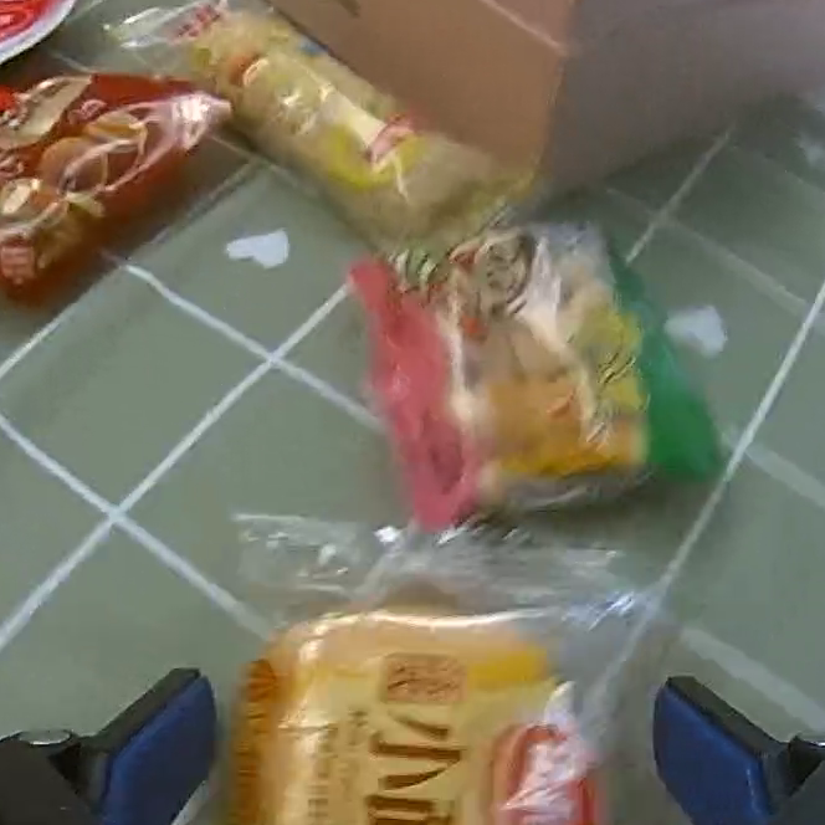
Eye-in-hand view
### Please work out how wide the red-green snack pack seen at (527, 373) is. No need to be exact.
6 cm

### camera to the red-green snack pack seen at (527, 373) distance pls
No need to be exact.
19 cm

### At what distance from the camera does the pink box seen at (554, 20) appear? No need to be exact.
19 cm

